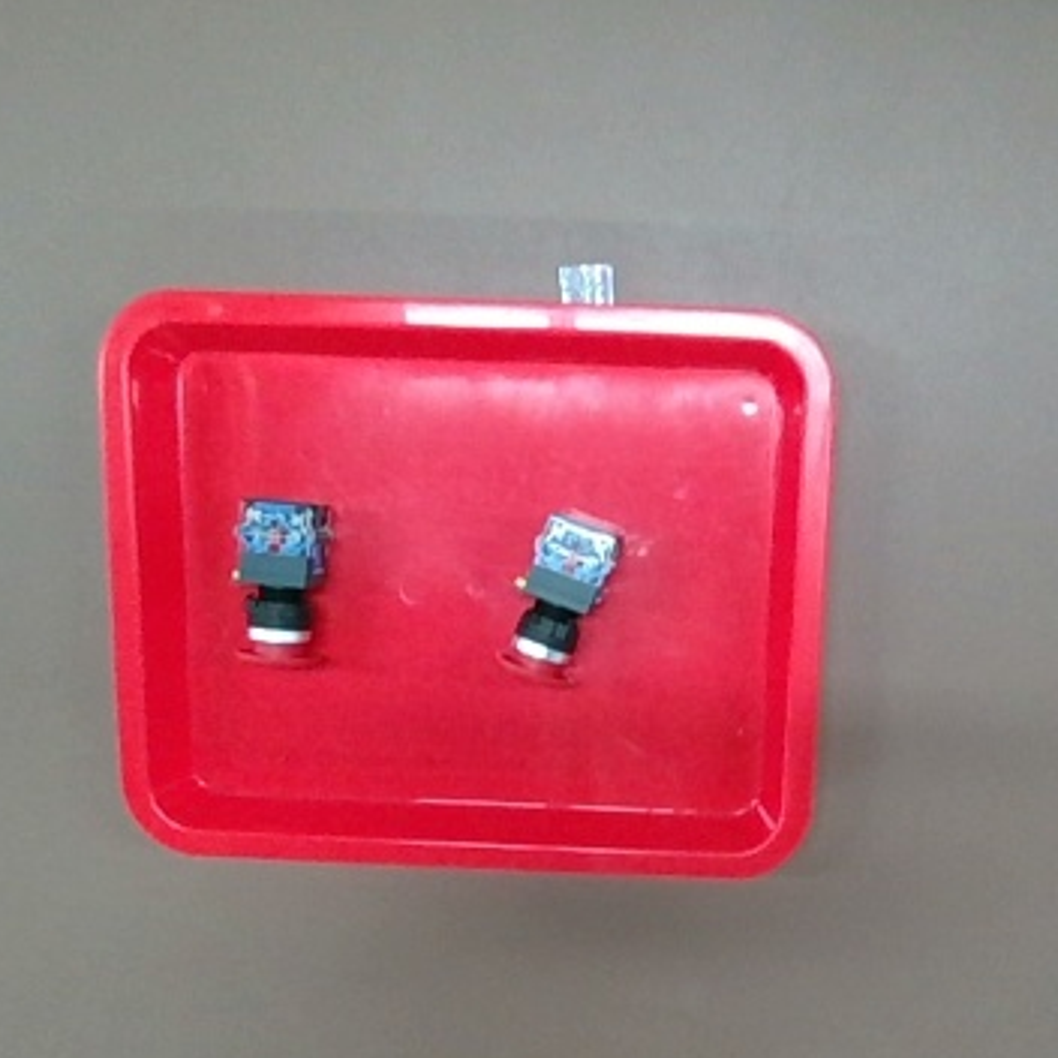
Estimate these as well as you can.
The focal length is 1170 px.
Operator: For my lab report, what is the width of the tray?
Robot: 333 mm
